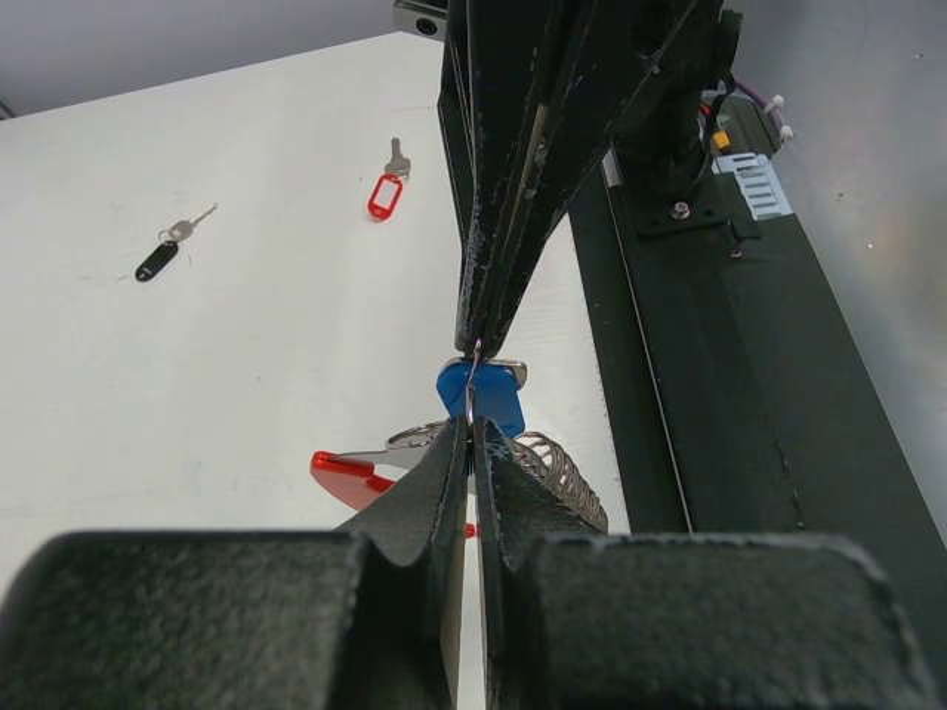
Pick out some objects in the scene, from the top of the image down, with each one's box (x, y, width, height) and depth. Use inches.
- key with red tag: [368, 138, 43, 82], 20.3 in
- key with black tag: [135, 203, 83, 80], 21.0 in

